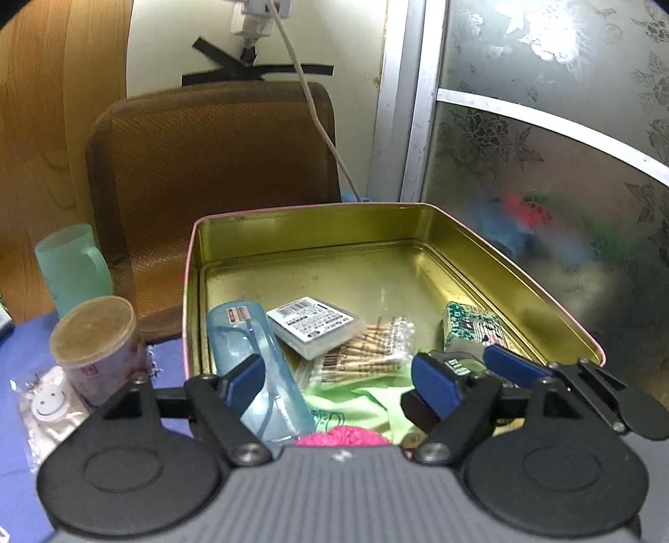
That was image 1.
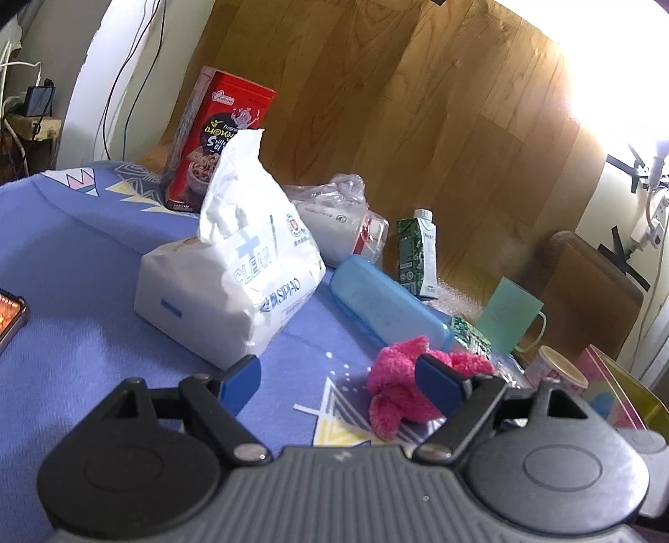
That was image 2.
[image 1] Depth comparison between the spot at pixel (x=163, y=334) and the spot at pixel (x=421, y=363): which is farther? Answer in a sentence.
Out of the spot at pixel (x=163, y=334) and the spot at pixel (x=421, y=363), the one further from the camera is the spot at pixel (x=163, y=334).
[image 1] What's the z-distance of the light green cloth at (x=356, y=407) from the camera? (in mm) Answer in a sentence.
The light green cloth at (x=356, y=407) sits 186 millimeters from the camera.
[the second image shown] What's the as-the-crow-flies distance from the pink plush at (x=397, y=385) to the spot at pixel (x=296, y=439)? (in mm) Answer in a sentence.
The distance separating the pink plush at (x=397, y=385) and the spot at pixel (x=296, y=439) is roughly 73 millimeters.
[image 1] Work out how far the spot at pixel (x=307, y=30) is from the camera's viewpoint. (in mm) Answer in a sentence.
Looking through the camera, the spot at pixel (x=307, y=30) is about 348 millimeters away.
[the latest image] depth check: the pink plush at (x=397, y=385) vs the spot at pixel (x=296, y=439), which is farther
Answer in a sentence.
From the camera's viewpoint, the farther of the pink plush at (x=397, y=385) and the spot at pixel (x=296, y=439) is the pink plush at (x=397, y=385).
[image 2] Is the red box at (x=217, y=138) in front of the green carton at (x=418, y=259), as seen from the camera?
yes
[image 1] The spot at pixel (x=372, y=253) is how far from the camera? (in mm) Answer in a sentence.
From the lens, the spot at pixel (x=372, y=253) is about 406 millimeters away.
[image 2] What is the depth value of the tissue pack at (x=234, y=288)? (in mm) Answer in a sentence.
Measured from the camera, the tissue pack at (x=234, y=288) is 156 millimeters away.
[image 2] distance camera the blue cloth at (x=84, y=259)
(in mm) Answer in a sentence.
The blue cloth at (x=84, y=259) is at a depth of 183 millimeters.
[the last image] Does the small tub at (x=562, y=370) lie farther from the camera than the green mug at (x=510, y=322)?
no
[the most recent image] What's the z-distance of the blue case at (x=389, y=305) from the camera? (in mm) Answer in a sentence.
The distance between the lens and the blue case at (x=389, y=305) is 279 millimeters.
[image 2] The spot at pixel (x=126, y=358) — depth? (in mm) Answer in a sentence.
The z-distance from the camera to the spot at pixel (x=126, y=358) is 140 millimeters.
